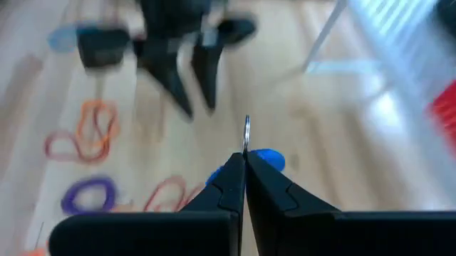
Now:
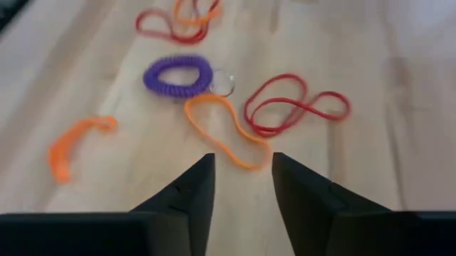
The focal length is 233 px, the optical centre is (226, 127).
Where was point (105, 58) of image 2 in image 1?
[22, 189]
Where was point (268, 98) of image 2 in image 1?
[160, 201]
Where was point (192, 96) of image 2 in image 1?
hidden
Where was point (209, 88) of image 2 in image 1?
[115, 202]
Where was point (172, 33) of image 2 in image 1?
[79, 153]
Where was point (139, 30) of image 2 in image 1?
[49, 154]
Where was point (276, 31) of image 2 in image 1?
[161, 141]
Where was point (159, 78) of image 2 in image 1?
[74, 204]
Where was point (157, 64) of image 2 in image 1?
[70, 188]
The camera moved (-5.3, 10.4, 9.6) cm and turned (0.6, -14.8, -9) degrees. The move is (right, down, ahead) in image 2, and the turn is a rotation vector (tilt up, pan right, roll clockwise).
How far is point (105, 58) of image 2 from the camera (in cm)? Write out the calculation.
In image 1: (22, 189)
Lens distortion: small
Without the rotation = (22, 189) rotated by (-0.6, 14.8, 9) degrees = (104, 158)
Shift in y = 158 - 58 = 100 px
Pixels from centre = 158 - 127 = 31 px
Depth = (focal length * move down - pixels from centre * move ahead) / shift = (233 * 10.4 - 31 * 9.6) / 100 = (2423.2 - 297.6) / 100 = 2125.6 / 100 = 21.3 cm
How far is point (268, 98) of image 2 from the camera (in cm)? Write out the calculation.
In image 1: (160, 201)
Lens distortion: small
Without the rotation = (160, 201) rotated by (-0.6, 14.8, 9) degrees = (211, 194)
Shift in y = 194 - 98 = 96 px
Pixels from centre = 194 - 127 = 67 px
Depth = (focal length * move down - pixels from centre * move ahead) / shift = (233 * 10.4 - 67 * 9.6) / 96 = (2423.2 - 643.2) / 96 = 1780 / 96 = 18.5 cm
